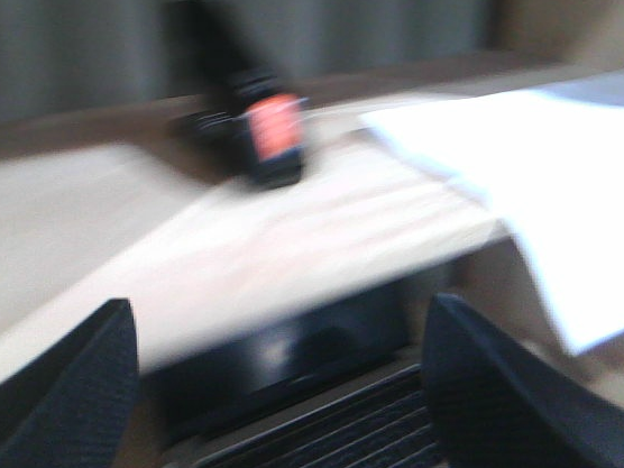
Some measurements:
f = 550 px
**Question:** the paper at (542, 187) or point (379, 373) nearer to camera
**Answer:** The paper at (542, 187).

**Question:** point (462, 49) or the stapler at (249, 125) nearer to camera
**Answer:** The stapler at (249, 125).

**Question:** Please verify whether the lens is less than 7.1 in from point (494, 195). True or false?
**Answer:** False.

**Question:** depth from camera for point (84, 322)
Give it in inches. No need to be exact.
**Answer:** 4 in.

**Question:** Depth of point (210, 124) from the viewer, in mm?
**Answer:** 344 mm.

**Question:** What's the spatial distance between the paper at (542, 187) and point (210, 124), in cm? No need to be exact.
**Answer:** 20 cm.

